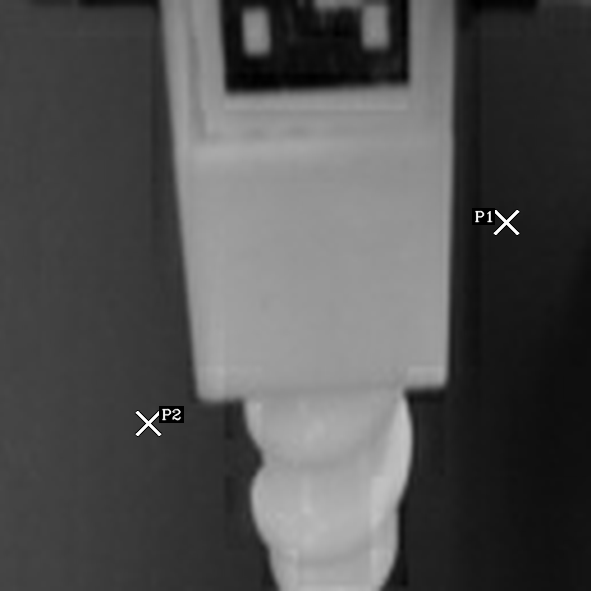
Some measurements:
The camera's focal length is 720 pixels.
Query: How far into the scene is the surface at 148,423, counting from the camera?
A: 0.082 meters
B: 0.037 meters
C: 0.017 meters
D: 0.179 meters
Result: D
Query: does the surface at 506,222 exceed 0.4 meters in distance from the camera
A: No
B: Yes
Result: A
